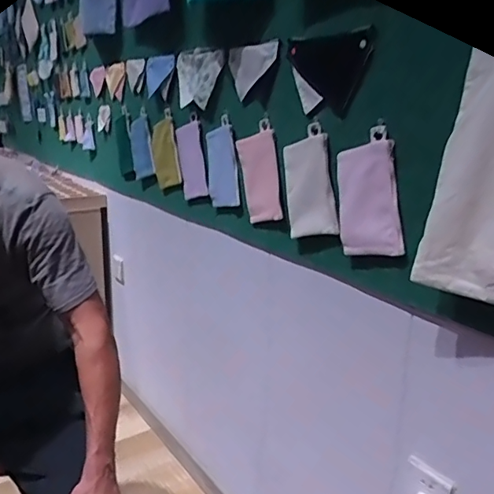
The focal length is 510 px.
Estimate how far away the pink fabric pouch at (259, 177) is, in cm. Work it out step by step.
Opposite edges: (263, 117), (276, 221)
True span ≈ 22.7 cm
Span in the image = √((276 - 263)² + (221 - 117)²) = 105 px
Depth = focal length × true span / span in the image = 510 × 22.7 / 105 = 110.3 cm
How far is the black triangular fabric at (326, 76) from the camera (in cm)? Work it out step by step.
Opposite edges: (338, 33), (338, 116)
True span ≈ 15.3 cm
Span in the image = 116 - 33 = 83 px
Depth = focal length × true span / span in the image = 510 × 15.3 / 83 = 94.0 cm
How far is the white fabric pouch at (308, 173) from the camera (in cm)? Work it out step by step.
Opposite edges: (309, 124), (321, 234)
True span ≈ 21.6 cm
Span in the image = √((321 - 309)² + (234 - 124)²) = 111 px
Depth = focal length × true span / span in the image = 510 × 21.6 / 111 = 99.2 cm
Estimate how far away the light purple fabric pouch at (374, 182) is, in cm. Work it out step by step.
Opposite edges: (371, 128), (384, 256)
True span ≈ 22.2 cm
Span in the image = √((384 - 371)² + (256 - 128)²) = 129 px
Depth = focal length × true span / span in the image = 510 × 22.2 / 129 = 87.8 cm
